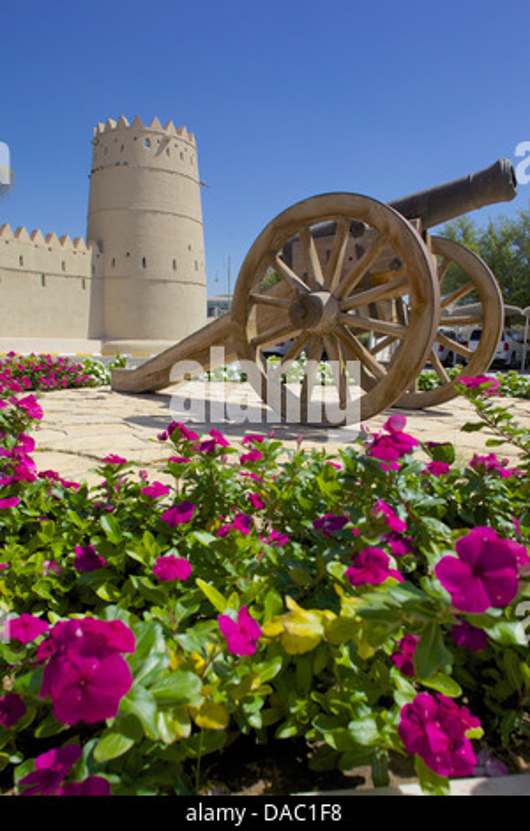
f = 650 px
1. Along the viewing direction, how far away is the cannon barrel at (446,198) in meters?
4.2 metres
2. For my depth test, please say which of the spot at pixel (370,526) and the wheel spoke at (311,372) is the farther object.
the wheel spoke at (311,372)
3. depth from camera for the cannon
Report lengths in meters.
3.7 metres
